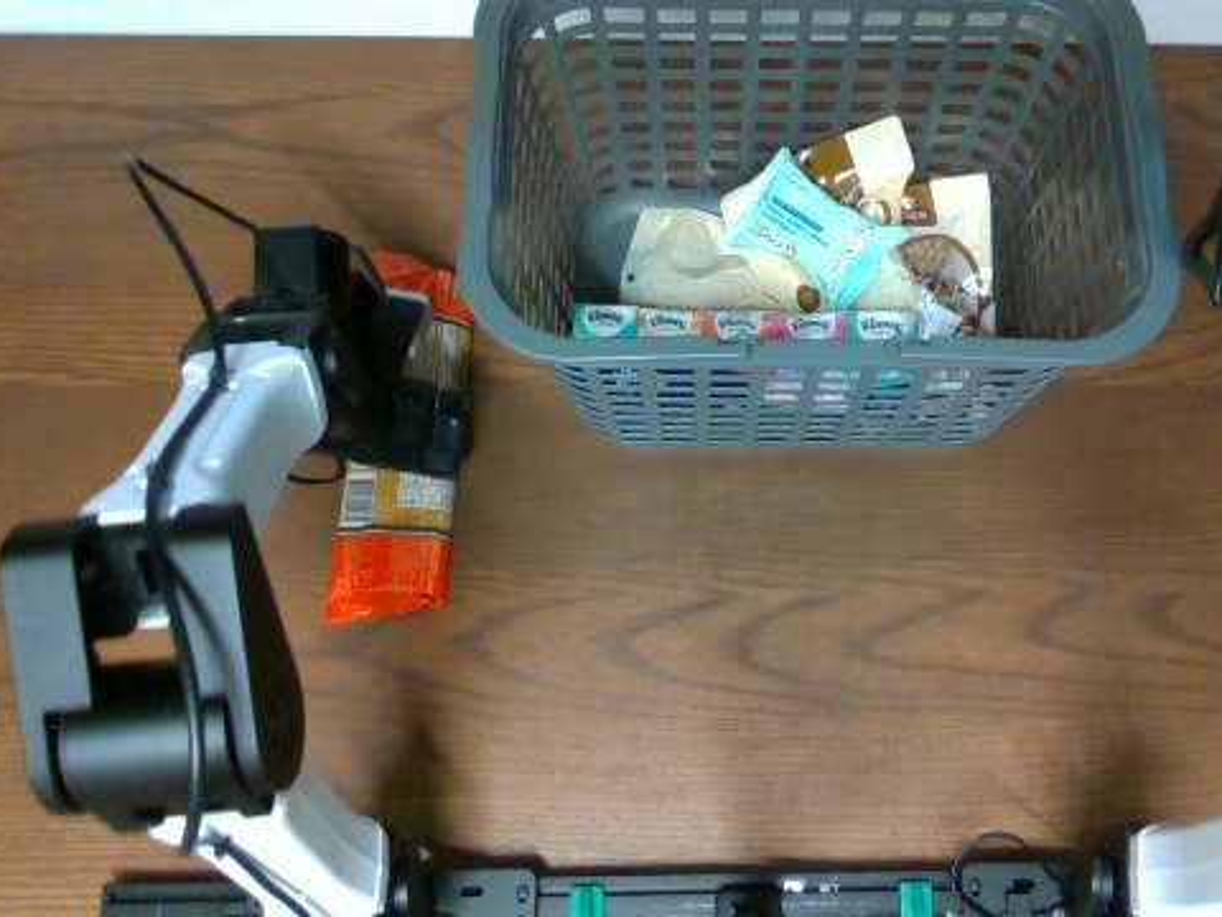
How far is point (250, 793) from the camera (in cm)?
46.6
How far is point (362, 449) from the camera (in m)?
0.819
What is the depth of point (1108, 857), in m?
0.717
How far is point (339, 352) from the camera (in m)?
0.670
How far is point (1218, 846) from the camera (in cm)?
58.8
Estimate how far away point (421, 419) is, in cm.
82.1
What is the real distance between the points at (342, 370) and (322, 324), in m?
0.029
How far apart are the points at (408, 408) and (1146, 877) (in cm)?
56.2
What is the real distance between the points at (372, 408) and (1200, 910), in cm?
57.7
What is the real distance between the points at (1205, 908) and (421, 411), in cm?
57.6
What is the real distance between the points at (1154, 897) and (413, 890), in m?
0.436
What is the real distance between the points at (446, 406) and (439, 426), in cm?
1.7
